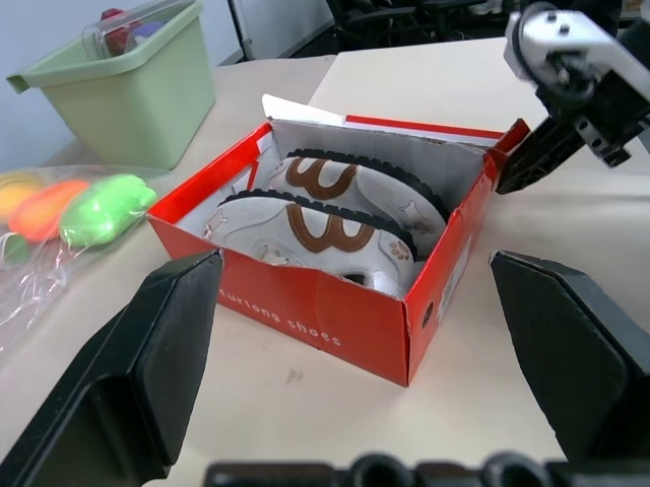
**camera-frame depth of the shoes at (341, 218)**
27.1 cm

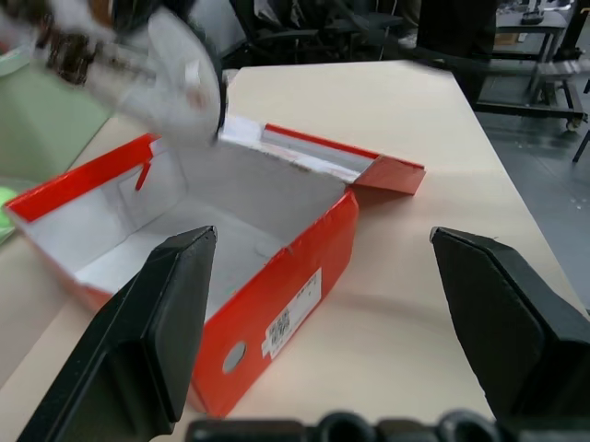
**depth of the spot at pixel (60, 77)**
20.9 cm

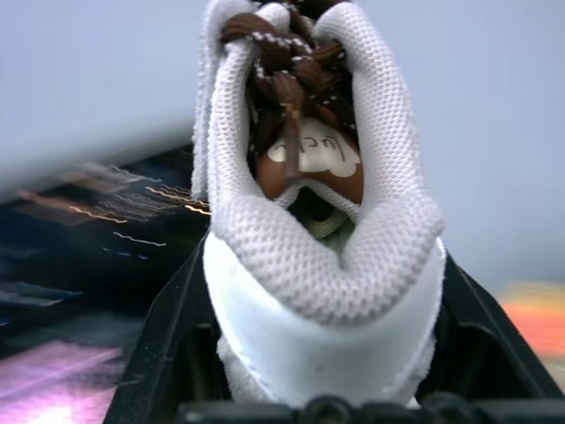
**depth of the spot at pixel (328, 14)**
7.7 cm

